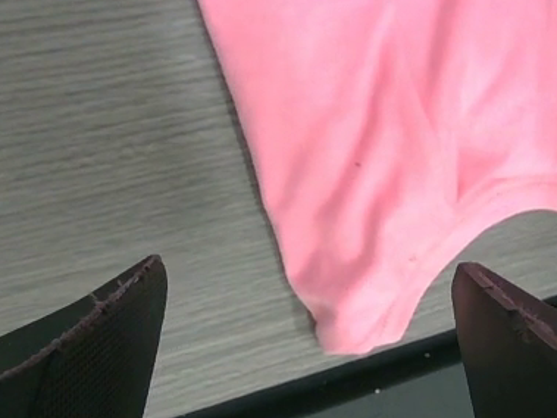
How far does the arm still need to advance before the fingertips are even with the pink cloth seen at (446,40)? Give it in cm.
approximately 12.8 cm
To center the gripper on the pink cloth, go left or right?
right
